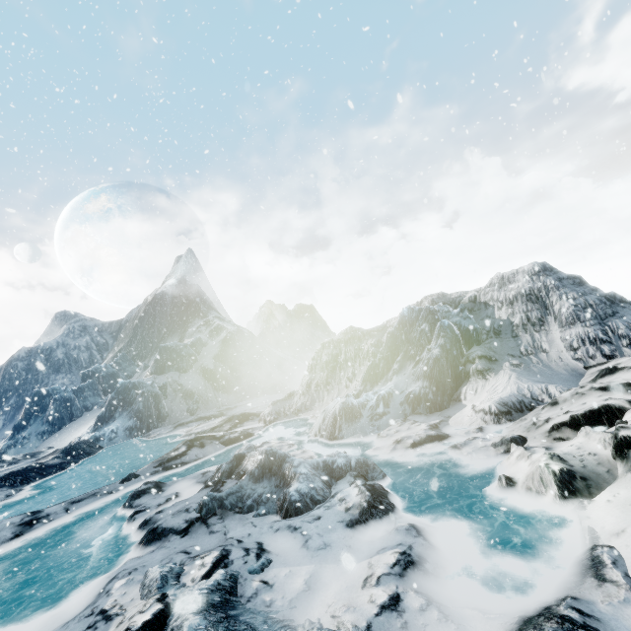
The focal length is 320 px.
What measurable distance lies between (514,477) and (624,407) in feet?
9.99

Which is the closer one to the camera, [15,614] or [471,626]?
[471,626]

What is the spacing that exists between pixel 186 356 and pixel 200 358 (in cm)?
215

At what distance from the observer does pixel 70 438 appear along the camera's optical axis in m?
34.6

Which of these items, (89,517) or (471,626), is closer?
(471,626)

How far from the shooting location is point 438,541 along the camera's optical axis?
5332mm

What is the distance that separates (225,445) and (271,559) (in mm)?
11765

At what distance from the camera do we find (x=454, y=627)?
3.69 m

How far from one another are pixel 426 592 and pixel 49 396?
169ft

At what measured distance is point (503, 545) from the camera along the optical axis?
16.9 feet

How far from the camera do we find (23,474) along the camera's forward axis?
64.1 feet

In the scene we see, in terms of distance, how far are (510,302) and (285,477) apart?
1385cm

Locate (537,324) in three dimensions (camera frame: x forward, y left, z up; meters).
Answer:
(14.20, -10.01, -0.42)

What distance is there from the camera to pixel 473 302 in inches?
747

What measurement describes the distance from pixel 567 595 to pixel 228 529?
6.09 m

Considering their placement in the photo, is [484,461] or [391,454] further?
[391,454]

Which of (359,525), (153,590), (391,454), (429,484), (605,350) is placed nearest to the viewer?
(153,590)

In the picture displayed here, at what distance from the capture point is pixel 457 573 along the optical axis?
4594mm

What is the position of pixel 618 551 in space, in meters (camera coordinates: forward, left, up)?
(4.06, -3.90, -3.04)

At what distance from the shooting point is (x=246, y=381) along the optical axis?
138 ft

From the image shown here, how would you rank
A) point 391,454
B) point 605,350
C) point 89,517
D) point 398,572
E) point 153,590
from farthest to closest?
point 605,350 > point 89,517 > point 391,454 > point 153,590 > point 398,572

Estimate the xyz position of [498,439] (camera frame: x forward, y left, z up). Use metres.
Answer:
(8.50, -4.93, -3.33)

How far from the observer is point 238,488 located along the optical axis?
27.4ft
